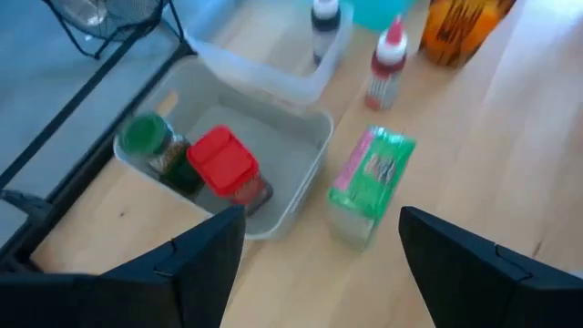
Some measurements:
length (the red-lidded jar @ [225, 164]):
9.0 cm
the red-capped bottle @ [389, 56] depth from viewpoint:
28.7 cm
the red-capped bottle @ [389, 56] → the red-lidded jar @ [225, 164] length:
18.9 cm
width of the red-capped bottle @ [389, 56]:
3.2 cm
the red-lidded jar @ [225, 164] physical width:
4.8 cm
